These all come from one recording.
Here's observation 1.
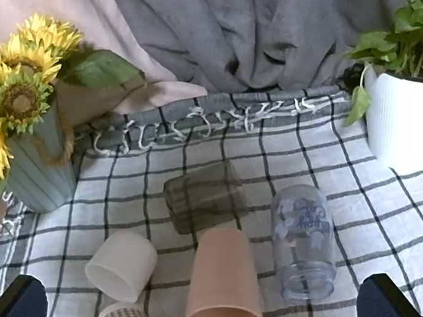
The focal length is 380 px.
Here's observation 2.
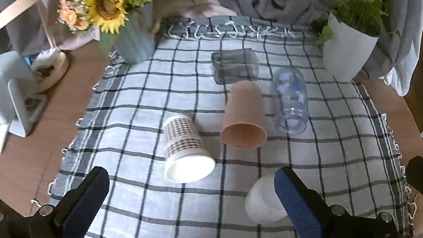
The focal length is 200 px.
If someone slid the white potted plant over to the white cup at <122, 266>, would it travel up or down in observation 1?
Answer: Down.
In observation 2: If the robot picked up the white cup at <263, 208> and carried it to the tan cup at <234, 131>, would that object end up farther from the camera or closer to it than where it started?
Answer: Farther.
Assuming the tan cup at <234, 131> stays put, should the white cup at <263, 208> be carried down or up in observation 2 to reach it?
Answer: Up.
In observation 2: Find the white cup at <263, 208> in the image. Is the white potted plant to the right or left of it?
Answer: Right.
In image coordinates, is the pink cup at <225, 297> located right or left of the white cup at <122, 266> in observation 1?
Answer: Right.
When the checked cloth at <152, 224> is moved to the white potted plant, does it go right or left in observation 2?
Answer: Right.
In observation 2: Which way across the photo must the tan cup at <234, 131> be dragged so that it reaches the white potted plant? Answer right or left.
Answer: Right.
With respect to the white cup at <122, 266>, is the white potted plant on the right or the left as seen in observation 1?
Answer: Right.
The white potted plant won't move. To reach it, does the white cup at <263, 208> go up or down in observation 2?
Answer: Up.
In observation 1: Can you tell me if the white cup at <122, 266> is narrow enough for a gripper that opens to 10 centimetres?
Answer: Yes.
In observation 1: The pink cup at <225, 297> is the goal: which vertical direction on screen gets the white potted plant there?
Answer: Down.
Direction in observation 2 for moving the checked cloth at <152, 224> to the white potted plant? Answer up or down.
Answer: Up.
